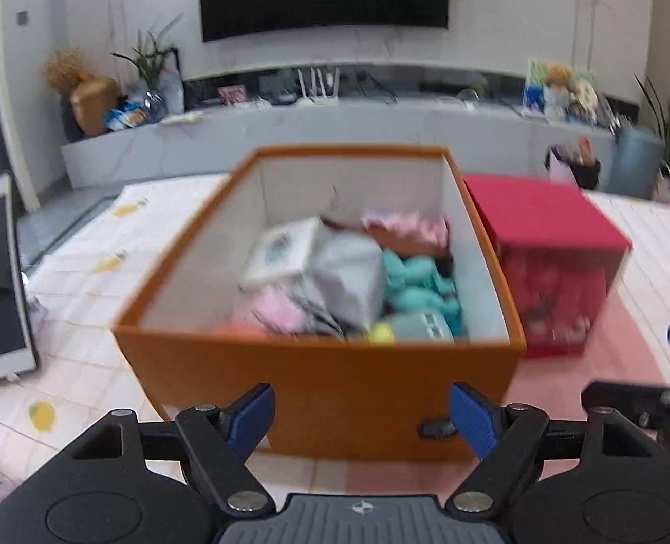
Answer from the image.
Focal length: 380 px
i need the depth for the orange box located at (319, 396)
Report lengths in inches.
Looking through the camera, the orange box located at (319, 396) is about 8.0 inches away.
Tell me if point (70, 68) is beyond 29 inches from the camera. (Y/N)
Y
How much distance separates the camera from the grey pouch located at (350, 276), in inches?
The grey pouch located at (350, 276) lies at roughly 11.7 inches from the camera.
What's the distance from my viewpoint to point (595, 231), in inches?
From the viewpoint of this photo, point (595, 231) is 9.6 inches away.
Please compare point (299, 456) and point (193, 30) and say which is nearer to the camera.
Of point (299, 456) and point (193, 30), the shallower in depth is point (299, 456).
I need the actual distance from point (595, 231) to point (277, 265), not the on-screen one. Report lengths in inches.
Between point (595, 231) and point (277, 265), the distance is 11.1 inches.
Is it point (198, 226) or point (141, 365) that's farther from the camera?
Comparing point (141, 365) and point (198, 226), the more distant object is point (198, 226).
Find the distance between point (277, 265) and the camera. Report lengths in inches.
From where the picture was taken, point (277, 265) is about 14.5 inches away.
